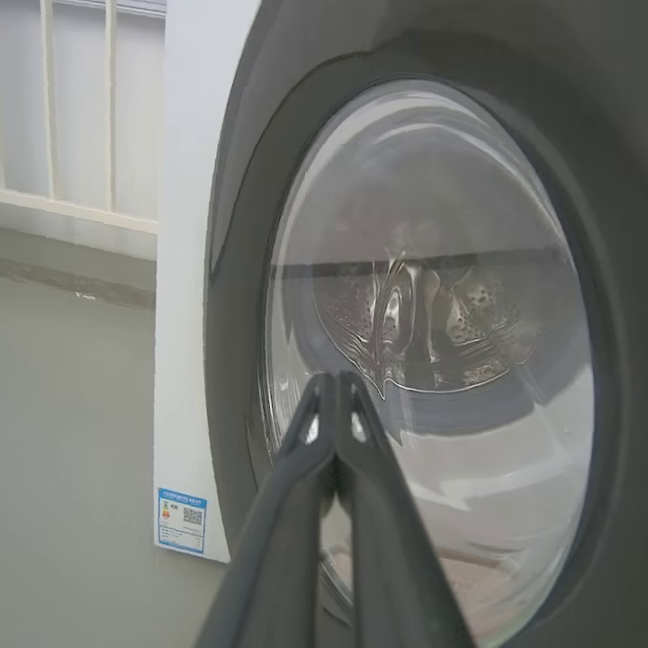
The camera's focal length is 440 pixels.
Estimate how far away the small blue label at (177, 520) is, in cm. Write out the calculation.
Physical span ≈ 7.0 cm
Edges: (157, 519), (204, 522)
Apparent span = √((204 − 157)² + (522 − 519)²) = 47 px
Distance = focal length × physical span ÷ apparent span = 440 × 7.0 ÷ 47 = 65.5 cm
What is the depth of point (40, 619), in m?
0.549
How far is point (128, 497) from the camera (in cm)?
75.3
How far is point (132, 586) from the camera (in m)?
0.614
